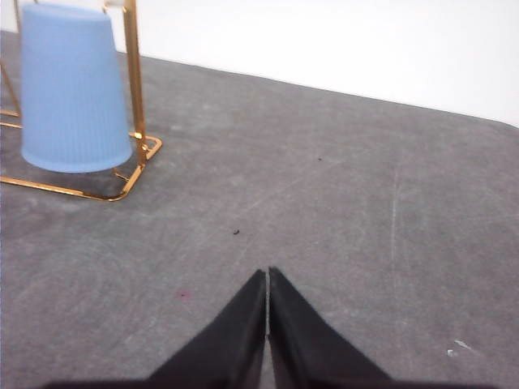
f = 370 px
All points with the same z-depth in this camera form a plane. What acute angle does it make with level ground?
56°
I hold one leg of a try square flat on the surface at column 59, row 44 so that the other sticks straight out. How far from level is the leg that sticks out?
9°
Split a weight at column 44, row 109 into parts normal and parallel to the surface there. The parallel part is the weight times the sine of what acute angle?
78°
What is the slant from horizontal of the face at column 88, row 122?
80°
